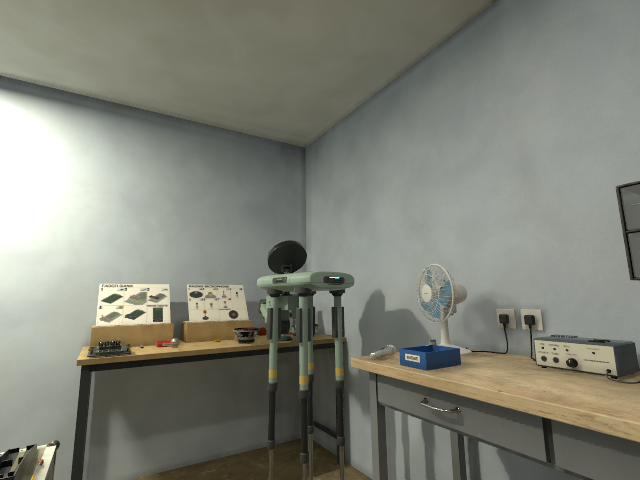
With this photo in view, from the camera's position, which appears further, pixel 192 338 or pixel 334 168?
pixel 334 168

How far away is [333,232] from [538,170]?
1579mm

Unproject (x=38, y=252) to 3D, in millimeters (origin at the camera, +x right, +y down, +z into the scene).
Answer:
(-1754, 78, 2193)

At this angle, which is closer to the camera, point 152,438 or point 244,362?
point 152,438

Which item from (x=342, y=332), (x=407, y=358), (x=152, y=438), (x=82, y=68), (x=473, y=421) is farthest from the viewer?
(x=152, y=438)

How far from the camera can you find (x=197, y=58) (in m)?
2.096

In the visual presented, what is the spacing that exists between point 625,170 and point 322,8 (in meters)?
1.485

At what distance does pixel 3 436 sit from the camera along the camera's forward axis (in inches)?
78.31

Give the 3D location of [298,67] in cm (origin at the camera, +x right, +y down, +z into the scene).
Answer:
(-13.4, -107.4, 219.1)

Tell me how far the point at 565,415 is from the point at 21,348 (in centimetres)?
266.7

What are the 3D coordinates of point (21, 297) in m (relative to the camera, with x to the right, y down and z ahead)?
(-1.797, 0.346, 2.119)

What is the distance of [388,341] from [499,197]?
1.078 m

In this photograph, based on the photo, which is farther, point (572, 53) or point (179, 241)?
point (179, 241)

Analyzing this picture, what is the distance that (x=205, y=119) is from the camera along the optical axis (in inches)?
110.37

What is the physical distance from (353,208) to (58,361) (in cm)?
214.6

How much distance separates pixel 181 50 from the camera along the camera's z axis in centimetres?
202.8

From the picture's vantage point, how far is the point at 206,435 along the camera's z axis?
2.532 m

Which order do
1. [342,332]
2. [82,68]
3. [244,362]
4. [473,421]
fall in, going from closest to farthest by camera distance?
[473,421], [342,332], [82,68], [244,362]

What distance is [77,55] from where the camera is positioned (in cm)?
205.7

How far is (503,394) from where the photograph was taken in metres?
0.919

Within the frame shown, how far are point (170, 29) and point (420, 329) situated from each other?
6.944ft

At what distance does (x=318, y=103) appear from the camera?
2.597 metres

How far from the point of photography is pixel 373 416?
1.426 metres
